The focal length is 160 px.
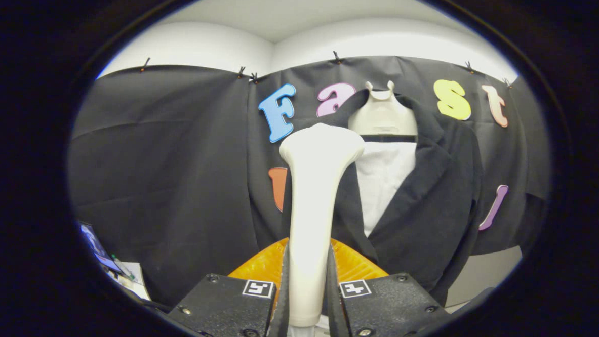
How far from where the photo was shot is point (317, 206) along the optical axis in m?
0.121

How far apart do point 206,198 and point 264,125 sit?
56.9cm

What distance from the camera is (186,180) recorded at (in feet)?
2.059

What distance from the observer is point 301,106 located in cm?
82.5

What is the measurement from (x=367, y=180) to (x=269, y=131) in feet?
2.499

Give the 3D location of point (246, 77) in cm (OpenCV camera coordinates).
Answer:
(-37.7, -72.1, 90.5)

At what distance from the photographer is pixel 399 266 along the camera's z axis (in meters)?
0.195

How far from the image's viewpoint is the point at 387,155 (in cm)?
24.3

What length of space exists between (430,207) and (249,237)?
3.036 feet

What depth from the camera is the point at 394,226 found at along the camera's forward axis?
0.215 meters

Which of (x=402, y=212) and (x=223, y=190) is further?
(x=223, y=190)

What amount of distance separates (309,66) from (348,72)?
0.823ft

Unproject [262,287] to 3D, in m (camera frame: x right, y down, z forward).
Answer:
(-0.021, 0.069, 0.059)

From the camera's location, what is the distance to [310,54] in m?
1.352

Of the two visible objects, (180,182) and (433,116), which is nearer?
(433,116)

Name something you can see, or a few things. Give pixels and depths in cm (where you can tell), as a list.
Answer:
- screen (95,248)
- pale wall (488,273)
- white mannequin form (383,116): 26.2 cm
- white garment steamer (314,202): 12.2 cm
- white shirt (383,182): 24.5 cm
- black jacket (428,202): 18.8 cm

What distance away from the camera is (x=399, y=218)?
209mm

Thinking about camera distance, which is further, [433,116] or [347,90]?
[347,90]
